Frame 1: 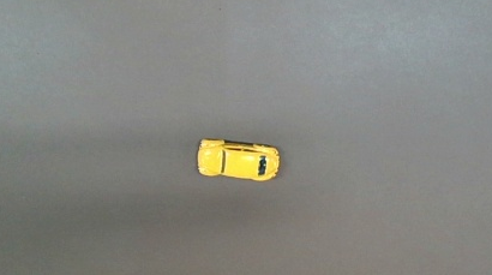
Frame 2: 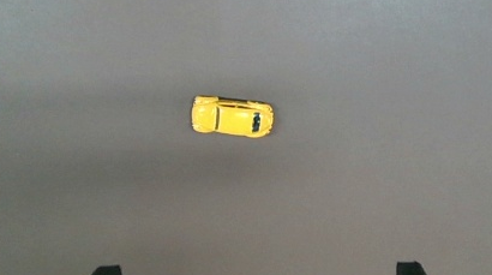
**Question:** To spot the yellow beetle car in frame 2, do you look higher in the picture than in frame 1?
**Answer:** yes

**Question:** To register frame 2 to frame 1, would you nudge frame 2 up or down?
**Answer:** down

